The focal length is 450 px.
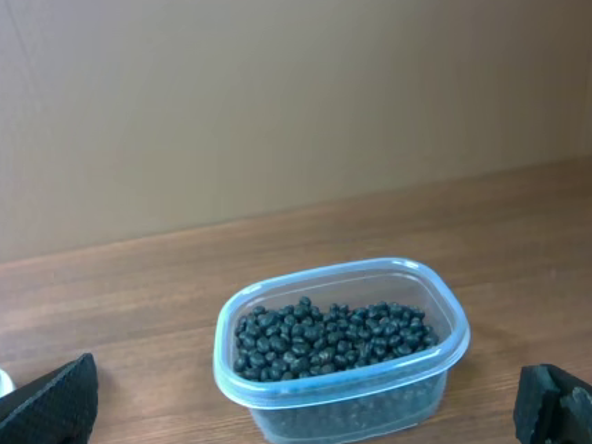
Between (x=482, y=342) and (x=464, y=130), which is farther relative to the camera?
(x=464, y=130)

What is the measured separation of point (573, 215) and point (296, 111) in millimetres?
357

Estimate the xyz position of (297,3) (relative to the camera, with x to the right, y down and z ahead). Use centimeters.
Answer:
(0.2, -25.9, 52.6)

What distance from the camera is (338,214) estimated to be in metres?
0.603

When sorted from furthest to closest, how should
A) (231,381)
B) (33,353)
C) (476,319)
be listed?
(33,353) > (476,319) > (231,381)

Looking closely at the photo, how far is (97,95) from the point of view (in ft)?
1.812

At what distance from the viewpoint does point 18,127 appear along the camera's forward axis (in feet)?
1.838

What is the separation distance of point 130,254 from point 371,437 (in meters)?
0.416

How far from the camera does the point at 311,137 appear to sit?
1.964 ft

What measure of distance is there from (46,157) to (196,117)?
0.652ft

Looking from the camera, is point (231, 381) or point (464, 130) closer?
point (231, 381)

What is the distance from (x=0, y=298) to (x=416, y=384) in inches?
19.98

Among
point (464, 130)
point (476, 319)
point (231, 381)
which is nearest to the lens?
point (231, 381)

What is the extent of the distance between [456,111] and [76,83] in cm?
48.5

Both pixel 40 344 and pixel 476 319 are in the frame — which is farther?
pixel 40 344

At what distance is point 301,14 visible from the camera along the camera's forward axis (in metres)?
0.532

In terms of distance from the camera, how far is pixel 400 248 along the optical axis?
0.496 meters

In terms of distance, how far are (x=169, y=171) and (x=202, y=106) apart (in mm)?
99

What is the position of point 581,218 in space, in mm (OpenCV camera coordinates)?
(325, -4, 492)

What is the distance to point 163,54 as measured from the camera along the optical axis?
21.19 inches

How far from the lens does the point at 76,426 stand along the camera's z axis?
0.294ft

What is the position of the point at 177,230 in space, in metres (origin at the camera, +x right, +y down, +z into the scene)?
(-0.165, 0.012, 0.634)

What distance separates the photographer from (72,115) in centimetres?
56.0
